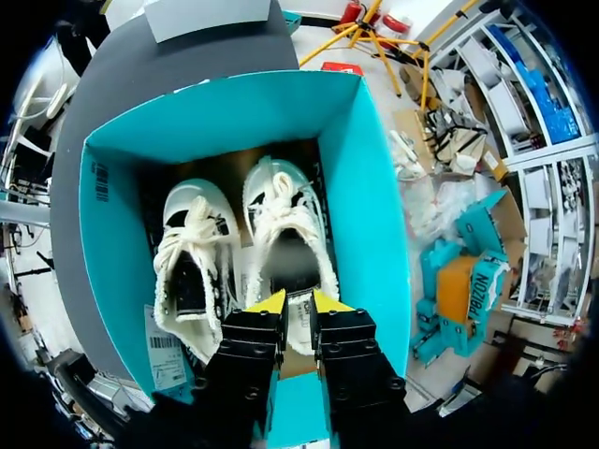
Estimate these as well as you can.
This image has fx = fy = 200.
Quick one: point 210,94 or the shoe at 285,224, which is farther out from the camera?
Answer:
shoe at 285,224
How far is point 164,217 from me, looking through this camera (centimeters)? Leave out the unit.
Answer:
20.1
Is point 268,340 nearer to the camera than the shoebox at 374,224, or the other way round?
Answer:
point 268,340
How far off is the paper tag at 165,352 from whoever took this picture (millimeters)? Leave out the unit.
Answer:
183
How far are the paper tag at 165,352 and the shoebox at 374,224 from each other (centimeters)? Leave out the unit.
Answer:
31.9
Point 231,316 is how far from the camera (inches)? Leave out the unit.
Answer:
3.1
